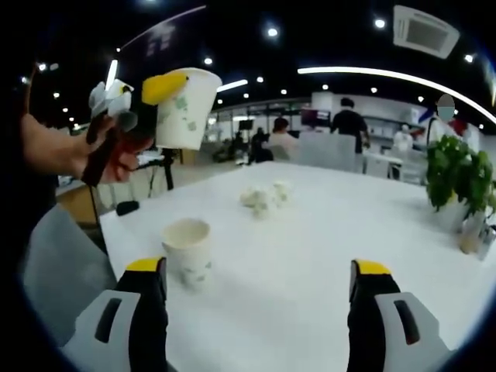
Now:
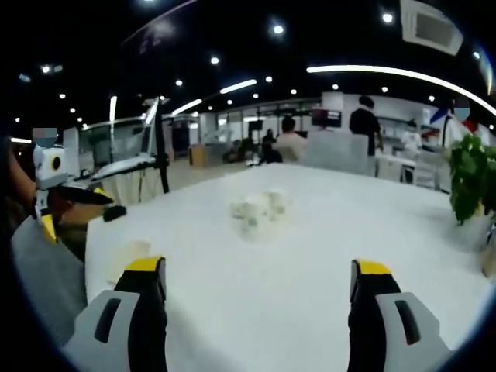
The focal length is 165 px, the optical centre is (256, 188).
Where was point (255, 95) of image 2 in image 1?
[245, 95]
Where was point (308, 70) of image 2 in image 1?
[298, 71]
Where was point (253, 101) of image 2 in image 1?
[243, 101]
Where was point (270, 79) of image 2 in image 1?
[261, 79]
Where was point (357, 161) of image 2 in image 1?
[346, 159]
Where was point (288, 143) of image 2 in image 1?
[279, 142]
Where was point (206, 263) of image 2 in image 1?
[230, 240]
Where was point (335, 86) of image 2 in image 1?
[325, 86]
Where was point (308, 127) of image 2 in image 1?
[298, 126]
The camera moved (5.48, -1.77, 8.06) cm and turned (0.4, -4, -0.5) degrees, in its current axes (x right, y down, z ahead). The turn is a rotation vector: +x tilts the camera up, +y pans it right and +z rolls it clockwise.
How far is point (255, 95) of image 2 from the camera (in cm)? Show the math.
In image 1: (245, 95)
Lens distortion: too large to triangulate
Depth ≈ 513.8 cm
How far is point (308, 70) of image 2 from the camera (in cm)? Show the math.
In image 1: (298, 71)
Lens distortion: too large to triangulate
Depth ≈ 282.2 cm
